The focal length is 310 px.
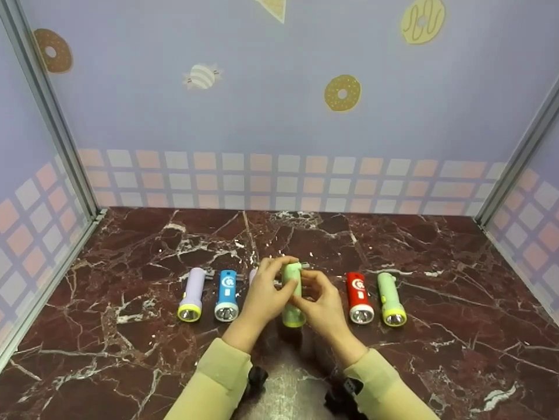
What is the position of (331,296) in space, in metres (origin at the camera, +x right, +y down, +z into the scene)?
(0.092, 0.153, 0.541)

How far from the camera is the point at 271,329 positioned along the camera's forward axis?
2.047ft

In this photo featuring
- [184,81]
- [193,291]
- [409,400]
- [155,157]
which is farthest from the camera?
[155,157]

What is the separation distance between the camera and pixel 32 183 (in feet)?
2.28

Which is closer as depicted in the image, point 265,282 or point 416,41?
point 265,282

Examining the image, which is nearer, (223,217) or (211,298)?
(211,298)

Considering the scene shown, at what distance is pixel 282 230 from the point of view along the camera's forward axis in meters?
0.86

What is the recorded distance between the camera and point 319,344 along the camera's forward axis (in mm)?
604

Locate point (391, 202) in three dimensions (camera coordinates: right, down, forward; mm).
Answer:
(346, -21, 959)

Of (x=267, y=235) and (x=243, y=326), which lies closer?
(x=243, y=326)

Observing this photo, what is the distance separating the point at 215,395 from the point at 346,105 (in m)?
0.67

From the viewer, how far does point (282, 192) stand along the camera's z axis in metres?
0.91

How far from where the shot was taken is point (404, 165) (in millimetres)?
883

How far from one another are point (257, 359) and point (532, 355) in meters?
0.55

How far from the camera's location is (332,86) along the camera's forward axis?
2.445 feet

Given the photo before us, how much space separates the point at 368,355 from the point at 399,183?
564 millimetres

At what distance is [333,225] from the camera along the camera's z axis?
2.934ft

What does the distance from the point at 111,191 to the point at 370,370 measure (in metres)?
0.82

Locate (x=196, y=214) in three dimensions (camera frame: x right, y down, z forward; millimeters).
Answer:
(-246, 13, 895)

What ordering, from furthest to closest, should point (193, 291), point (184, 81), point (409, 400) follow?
1. point (184, 81)
2. point (193, 291)
3. point (409, 400)

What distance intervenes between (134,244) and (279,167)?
44.2 centimetres

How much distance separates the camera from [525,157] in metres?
0.83

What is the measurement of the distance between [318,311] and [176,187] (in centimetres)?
57.8
